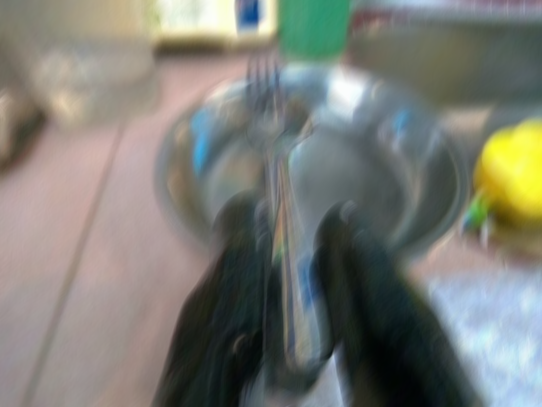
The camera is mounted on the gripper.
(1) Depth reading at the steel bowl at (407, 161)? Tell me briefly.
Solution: Close to 20.2 centimeters.
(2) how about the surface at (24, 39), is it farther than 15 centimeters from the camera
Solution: Yep.
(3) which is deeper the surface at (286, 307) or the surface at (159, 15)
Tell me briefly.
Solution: The surface at (159, 15) is more distant.
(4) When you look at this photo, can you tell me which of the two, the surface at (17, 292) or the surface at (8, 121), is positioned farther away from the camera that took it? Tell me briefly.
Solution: My answer is the surface at (8, 121).
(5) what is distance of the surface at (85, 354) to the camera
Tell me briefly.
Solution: It's roughly 14.8 centimeters from the lens.
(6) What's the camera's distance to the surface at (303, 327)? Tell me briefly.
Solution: Roughly 7.9 centimeters.
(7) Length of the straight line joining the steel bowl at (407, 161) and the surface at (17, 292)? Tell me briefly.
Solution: Around 22.0 centimeters.
